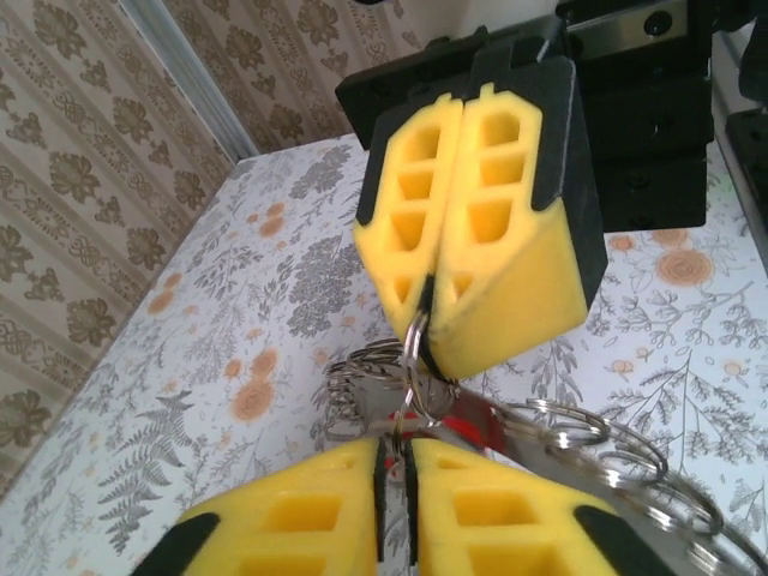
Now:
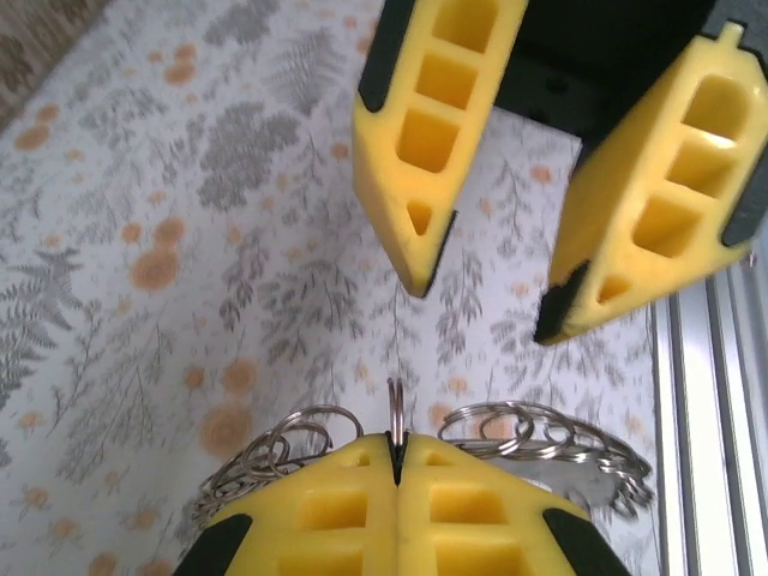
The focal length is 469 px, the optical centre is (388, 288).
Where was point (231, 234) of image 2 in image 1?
[318, 357]
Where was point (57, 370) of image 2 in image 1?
[168, 507]
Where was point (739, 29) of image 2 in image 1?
moved
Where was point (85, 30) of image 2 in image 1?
[203, 212]
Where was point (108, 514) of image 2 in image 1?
out of view
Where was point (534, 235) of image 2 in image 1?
[626, 306]
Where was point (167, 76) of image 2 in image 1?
[262, 231]
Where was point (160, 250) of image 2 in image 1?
[256, 381]
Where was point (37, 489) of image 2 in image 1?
out of view
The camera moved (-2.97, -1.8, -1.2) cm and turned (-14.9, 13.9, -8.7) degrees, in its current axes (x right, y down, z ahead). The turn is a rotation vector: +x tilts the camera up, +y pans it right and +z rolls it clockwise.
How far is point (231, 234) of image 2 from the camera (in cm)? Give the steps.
Match in image 1: (318, 357)
Lens distortion: small
Corrected for the turn = (318, 357) rotated by (14.9, -13.9, 8.7) degrees = (194, 213)
Parallax in x = 194 - 231 = -37 px
Pixels from centre = 194 - 388 = -194 px
Depth = (focal length × move right - pixels from centre × move ahead) / parallax = (469 × (-2.97) - (-194) × (-1.2)) / (-37) = (-1392.93 - 232.8) / (-37) = -1625.73 / (-37) = 43.9 cm
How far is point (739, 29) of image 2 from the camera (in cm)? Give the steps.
Match in image 1: it moved, so can't triangulate
Depth ≈ 8.4 cm
